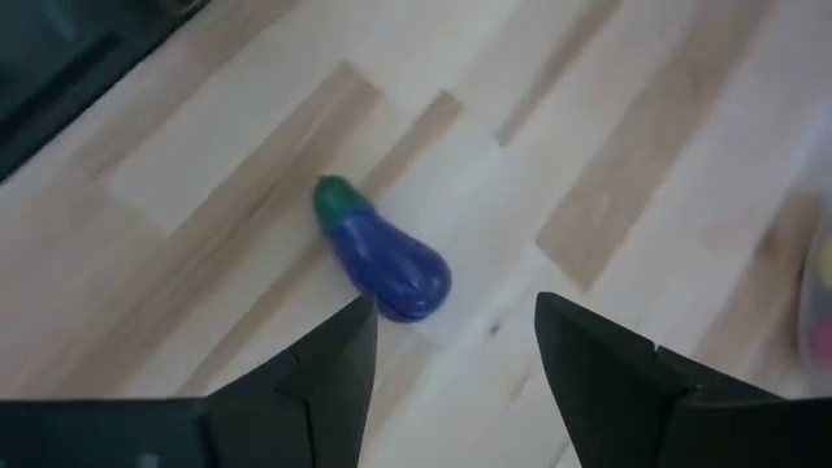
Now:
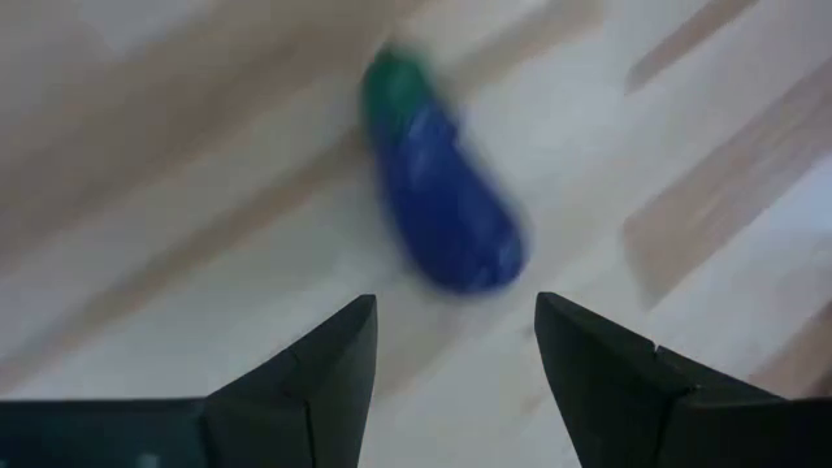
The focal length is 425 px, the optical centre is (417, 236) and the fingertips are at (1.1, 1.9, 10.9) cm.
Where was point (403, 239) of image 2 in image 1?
[368, 295]
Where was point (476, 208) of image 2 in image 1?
[400, 263]
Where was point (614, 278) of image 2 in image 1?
[544, 278]
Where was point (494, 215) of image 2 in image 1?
[418, 262]
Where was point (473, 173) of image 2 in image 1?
[394, 238]
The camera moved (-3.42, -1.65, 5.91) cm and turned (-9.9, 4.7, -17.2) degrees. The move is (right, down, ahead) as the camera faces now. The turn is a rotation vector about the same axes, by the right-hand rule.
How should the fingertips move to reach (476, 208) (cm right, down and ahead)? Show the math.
Match in image 1: (400, 263)
Lens distortion: small
With the camera's turn undone = (400, 263) rotated by (9.9, -4.7, 17.2) degrees = (369, 179)
Parallax in x = 369 - 476 = -107 px
Pixels from centre = 369 - 417 = -48 px
Depth = (focal length · move right - pixels from centre · move ahead) / parallax = (425 · (-3.42) - (-48) · 5.91) / (-107) = (-1453.5 - (-283.68)) / (-107) = -1169.82 / (-107) = 10.9 cm
Right of the camera = (x - centre x) · depth / focal length = (476 - 417) · 10.9 / 425 = 1.5 cm
Down from the camera = (y - centre y) · depth / focal length = (208 - 236) · 10.9 / 425 = -0.7 cm
From the fingertips = (right, down, depth) - fingertips = (1.5, -0.7, 10.9) - (1.1, 1.9, 10.9) = (0.4, -2.6, 0.0) cm
Would closing now pinch that exact spot? no
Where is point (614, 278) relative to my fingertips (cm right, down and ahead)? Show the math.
Match in image 1: (544, 278)
Lens distortion: small
With the camera's turn undone = (544, 278) rotated by (9.9, -4.7, 17.2) degrees = (500, 235)
Parallax in x = 500 - 614 = -114 px
Pixels from centre = 500 - 417 = 83 px
Depth = (focal length · move right - pixels from centre · move ahead) / parallax = (425 · (-3.42) - 83 · 5.91) / (-114) = (-1453.5 - 490.53) / (-114) = -1944.03 / (-114) = 17.1 cm
Right of the camera = (x - centre x) · depth / focal length = (614 - 417) · 17.1 / 425 = 7.9 cm
Down from the camera = (y - centre y) · depth / focal length = (278 - 236) · 17.1 / 425 = 1.7 cm
From the fingertips = (right, down, depth) - fingertips = (7.9, 1.7, 17.1) - (1.1, 1.9, 10.9) = (6.8, -0.2, 6.2) cm
Would closing now pinch that exact spot? no
